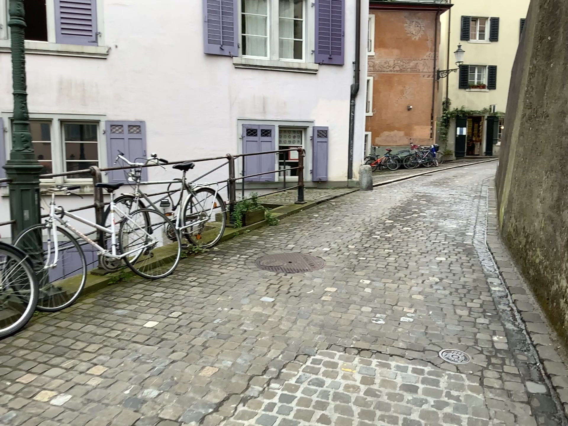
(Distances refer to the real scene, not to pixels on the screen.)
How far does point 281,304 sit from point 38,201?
199 centimetres

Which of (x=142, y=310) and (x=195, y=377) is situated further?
(x=142, y=310)

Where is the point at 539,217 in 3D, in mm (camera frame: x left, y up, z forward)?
(-2026, -33, 3680)

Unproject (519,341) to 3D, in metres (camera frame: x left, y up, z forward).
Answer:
(-1.53, -0.82, 3.01)

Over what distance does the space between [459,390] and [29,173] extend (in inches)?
126

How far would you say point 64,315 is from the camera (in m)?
3.39

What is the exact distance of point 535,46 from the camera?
401 centimetres

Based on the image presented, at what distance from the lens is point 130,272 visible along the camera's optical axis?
433cm

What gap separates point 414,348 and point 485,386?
0.50 metres

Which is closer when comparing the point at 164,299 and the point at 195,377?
the point at 195,377

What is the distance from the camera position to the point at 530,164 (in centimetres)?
410

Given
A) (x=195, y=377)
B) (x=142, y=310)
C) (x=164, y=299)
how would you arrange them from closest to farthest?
1. (x=195, y=377)
2. (x=142, y=310)
3. (x=164, y=299)

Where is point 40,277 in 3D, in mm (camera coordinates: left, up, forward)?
(1751, -469, 3453)

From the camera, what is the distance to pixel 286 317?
3.40m

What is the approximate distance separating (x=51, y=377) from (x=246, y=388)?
1078 millimetres

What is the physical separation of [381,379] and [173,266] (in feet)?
8.29

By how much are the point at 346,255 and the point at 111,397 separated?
3.04 meters

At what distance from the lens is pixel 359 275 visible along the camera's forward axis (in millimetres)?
4328

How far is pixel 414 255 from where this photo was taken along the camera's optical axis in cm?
494

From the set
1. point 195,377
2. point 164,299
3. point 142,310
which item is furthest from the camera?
point 164,299

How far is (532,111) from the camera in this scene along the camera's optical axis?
13.4 feet

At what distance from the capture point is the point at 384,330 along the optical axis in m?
3.19
